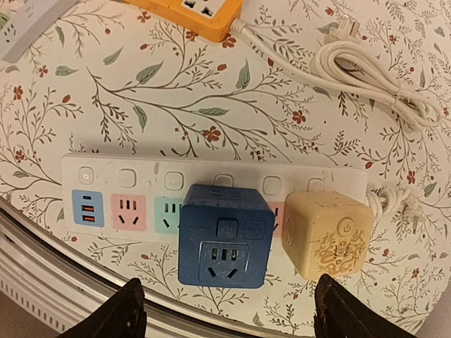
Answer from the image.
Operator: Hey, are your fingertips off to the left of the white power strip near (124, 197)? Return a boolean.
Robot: false
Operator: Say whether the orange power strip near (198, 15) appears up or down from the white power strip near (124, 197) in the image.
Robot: up
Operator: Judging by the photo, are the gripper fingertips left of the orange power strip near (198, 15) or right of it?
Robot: right
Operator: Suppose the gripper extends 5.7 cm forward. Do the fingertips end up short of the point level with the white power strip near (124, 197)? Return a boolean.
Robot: true
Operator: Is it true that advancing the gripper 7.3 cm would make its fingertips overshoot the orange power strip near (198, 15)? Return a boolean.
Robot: false
